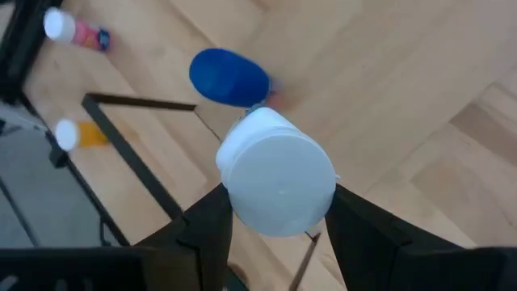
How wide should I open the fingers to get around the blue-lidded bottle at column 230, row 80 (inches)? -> It's about 1.5 inches across.
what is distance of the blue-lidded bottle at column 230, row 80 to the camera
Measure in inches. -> Approximately 7.6 inches.
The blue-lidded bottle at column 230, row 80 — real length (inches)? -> It comes to about 2.4 inches.
